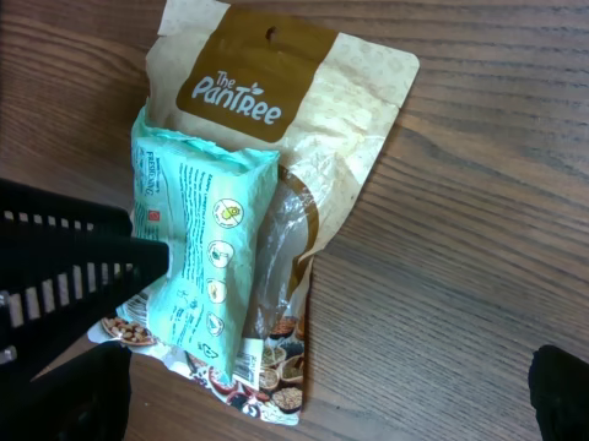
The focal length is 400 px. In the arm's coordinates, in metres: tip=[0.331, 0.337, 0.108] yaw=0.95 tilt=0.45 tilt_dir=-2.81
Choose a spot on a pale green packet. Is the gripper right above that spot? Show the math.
Pale green packet: at (203, 185)
Spot straight below the gripper: (424, 251)
Offset right in the picture ≈ -0.084 m
Offset up in the picture ≈ 0.035 m
Picture right, in the arm's axes = (cos(yaw), sin(yaw)) = (cos(0.95), sin(0.95)) = (0.582, 0.813)
Picture up, in the arm's axes = (-sin(yaw), cos(yaw)) = (-0.813, 0.582)
Move = offset right × picture right + offset up × picture up = -0.084 × (0.582, 0.813) + 0.035 × (-0.813, 0.582) = (-0.077, -0.048) m
Target = tip + move = (0.331, 0.337) + (-0.077, -0.048) = (0.254, 0.289) m
Distance to move = √((-0.077)² + (-0.048)²) = 0.091 m
Lined up (within 0.02 m)? 0.091 ≥ 0.02, so no
